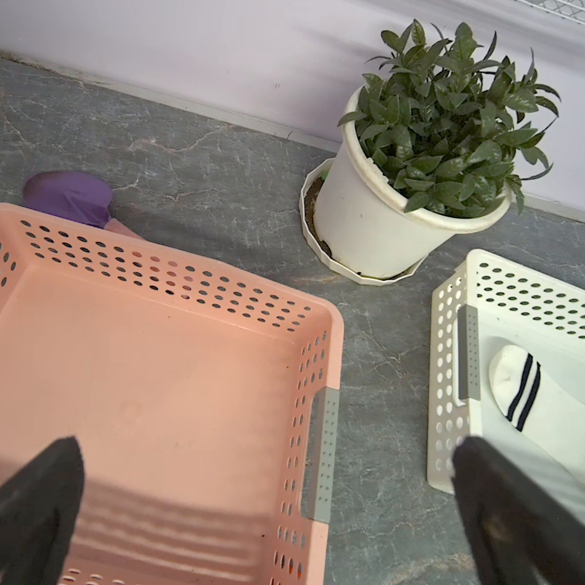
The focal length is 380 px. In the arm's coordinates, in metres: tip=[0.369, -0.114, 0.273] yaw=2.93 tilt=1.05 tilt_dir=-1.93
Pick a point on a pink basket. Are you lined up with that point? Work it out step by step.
Pink basket: pixel (122, 368)
Where the gripper would land if lowered straight down: (180, 488)
Error right in the image ~ -0.060 m
Error up in the image ~ 0.084 m
Image right, in the arm's axes = (cos(yaw), sin(yaw)) = (cos(2.93), sin(2.93)) = (-0.978, 0.210)
Image up, in the arm's axes = (-sin(yaw), cos(yaw)) = (-0.210, -0.978)
Move = error right * image right + error up * image up = -0.060 * (-0.978, 0.210) + 0.084 * (-0.210, -0.978) = (0.041, -0.095) m
New position = tip + move = (0.369, -0.114) + (0.041, -0.095) = (0.410, -0.209) m
Length of the move = sqrt(0.041**2 + (-0.095)**2) = 0.103 m
Lined up (within 0.02 m)? 0.103 >= 0.02, so no
